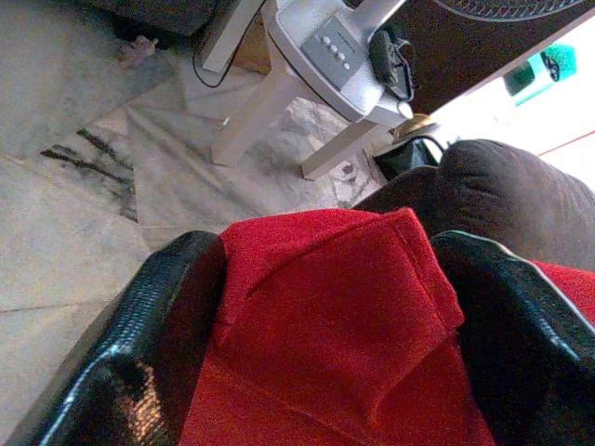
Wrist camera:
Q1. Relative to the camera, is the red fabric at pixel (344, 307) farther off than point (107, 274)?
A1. no

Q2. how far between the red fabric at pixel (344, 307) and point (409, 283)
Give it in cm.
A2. 1.5 cm

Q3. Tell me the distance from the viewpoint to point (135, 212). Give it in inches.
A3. 30.5 in

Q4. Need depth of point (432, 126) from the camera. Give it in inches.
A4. 48.6 in

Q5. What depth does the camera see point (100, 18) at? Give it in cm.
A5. 87.0 cm

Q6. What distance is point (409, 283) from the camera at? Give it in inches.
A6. 2.9 in

